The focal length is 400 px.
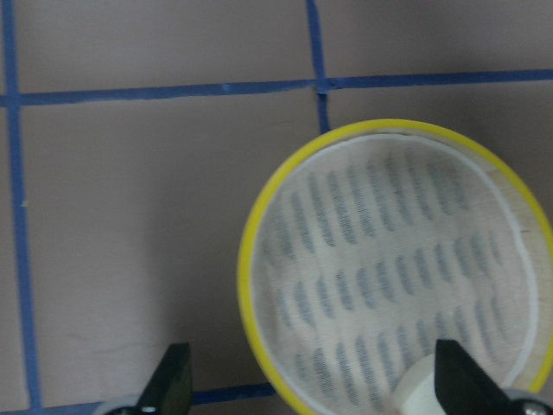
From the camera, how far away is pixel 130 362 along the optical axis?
0.30m

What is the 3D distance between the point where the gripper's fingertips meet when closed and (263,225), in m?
0.13

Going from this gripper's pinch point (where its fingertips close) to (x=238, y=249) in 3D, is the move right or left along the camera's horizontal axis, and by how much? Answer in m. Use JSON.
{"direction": "left", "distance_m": 0.045}

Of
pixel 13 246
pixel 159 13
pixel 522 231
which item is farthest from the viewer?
pixel 159 13

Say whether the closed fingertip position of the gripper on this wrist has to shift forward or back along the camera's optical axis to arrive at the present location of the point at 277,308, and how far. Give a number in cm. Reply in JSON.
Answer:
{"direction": "forward", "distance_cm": 13.3}

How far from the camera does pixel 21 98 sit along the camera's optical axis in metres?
0.32

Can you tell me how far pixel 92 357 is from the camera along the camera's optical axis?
0.30m

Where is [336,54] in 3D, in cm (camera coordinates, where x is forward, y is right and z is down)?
(34.0, 4.9, -13.2)

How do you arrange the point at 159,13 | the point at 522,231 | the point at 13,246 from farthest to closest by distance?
the point at 159,13 → the point at 13,246 → the point at 522,231

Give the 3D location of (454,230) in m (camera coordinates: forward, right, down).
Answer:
(0.306, 0.134, 0.016)

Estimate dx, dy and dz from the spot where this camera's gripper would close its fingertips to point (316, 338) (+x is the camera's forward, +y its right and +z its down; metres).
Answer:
(0.134, 0.015, 0.037)

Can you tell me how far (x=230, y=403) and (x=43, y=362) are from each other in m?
0.14

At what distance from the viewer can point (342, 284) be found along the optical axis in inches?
11.81

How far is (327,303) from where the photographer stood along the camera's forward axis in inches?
11.71

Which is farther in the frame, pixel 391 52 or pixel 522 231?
pixel 391 52

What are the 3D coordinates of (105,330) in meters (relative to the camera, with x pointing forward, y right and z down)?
(0.305, -0.132, 0.093)

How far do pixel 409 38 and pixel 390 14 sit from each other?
2.7cm

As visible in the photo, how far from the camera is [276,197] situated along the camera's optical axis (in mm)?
288

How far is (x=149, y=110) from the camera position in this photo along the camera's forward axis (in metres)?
0.32

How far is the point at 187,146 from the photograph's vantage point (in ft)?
1.06

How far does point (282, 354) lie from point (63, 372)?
0.17 metres

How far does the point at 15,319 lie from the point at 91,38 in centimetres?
22.7

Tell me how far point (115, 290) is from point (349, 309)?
0.587 feet

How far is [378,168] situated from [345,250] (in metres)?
0.07

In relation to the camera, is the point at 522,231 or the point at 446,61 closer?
the point at 522,231

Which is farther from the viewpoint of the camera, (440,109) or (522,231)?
(440,109)

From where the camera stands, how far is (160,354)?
30.7 cm
